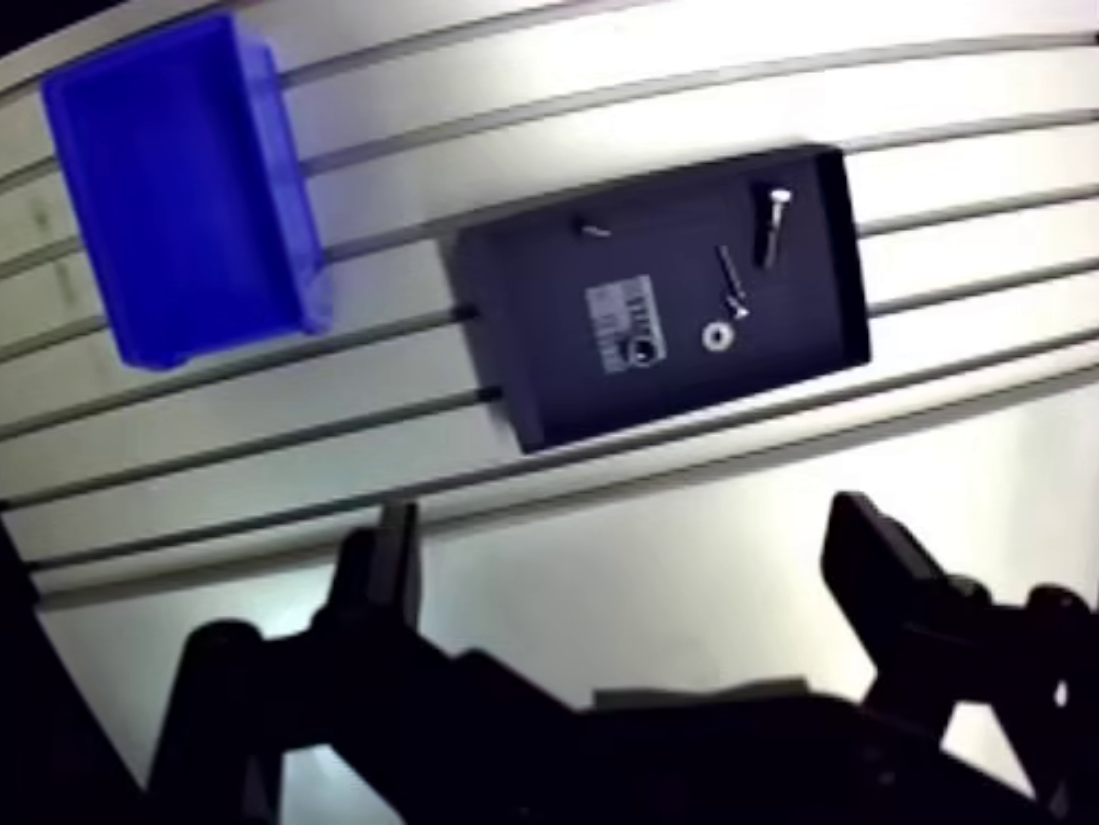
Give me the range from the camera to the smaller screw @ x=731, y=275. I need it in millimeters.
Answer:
445 millimeters
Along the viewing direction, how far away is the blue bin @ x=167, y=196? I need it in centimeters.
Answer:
43.3 centimeters
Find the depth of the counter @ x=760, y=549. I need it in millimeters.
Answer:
514 millimeters
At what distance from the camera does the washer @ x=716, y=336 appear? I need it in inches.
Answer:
18.2 inches
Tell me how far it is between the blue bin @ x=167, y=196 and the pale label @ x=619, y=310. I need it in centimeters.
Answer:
25.8 centimeters
